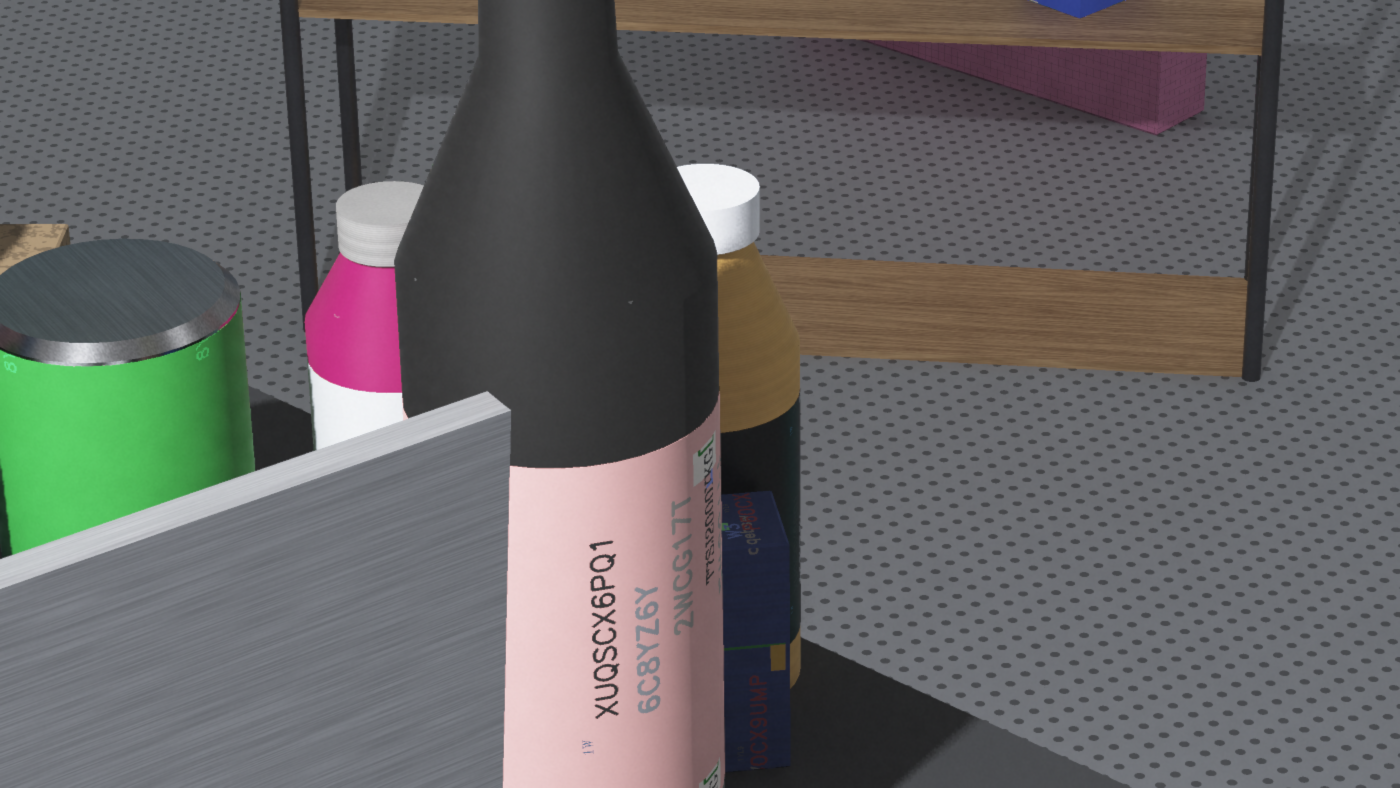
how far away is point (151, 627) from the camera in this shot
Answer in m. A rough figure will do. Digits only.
0.69
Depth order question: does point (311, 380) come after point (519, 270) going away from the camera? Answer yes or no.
Yes
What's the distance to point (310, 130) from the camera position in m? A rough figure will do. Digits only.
3.55
